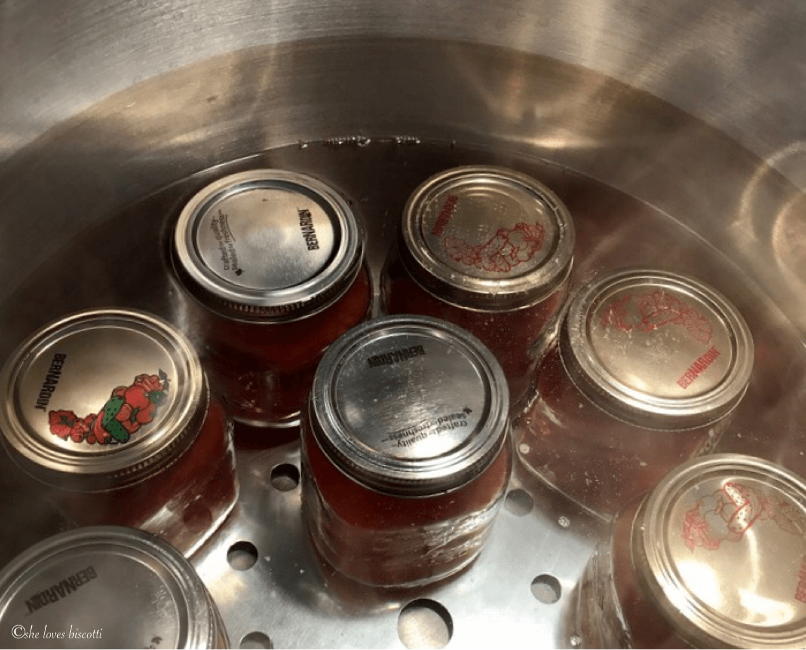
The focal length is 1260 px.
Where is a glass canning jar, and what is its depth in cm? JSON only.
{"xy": [403, 452], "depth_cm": 45.8}
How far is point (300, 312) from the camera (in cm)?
50.4
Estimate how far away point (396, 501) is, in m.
0.460
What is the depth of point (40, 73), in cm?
54.9
